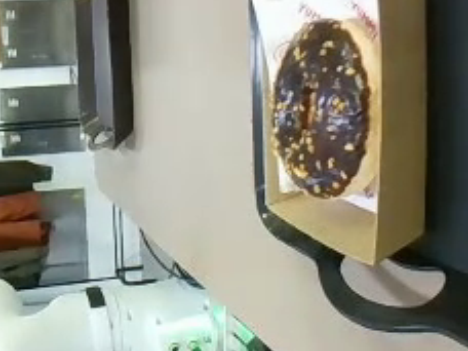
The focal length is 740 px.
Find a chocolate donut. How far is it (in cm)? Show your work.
Position in the image: (323, 83)
Endpoints: (323, 21), (323, 196)
Span in pixels = 196 − 21 = 175 px
Real span ≈ 9.0 cm
Distance from the camera = focal length × real span / span in pixels = 740 × 9.0 / 175 = 38.1 cm
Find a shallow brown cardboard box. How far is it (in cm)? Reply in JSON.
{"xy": [364, 235], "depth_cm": 34.8}
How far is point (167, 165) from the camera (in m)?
0.818
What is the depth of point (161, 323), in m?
1.106
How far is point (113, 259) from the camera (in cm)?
456.9
